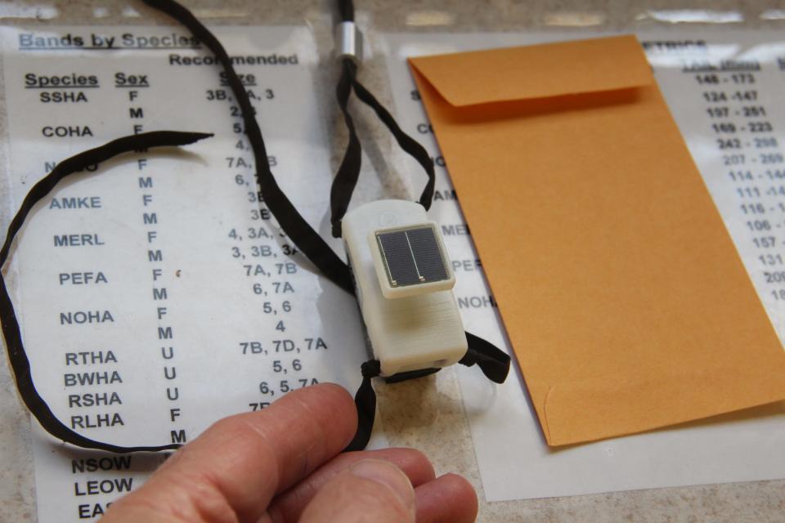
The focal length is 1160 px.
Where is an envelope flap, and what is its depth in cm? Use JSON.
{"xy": [536, 71], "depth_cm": 33.5}
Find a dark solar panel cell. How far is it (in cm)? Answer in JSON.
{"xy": [412, 257], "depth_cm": 26.7}
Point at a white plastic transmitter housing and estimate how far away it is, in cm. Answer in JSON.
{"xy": [408, 306], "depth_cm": 27.4}
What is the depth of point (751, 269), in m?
0.319
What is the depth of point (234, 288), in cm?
29.3
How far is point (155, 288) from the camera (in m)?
0.289
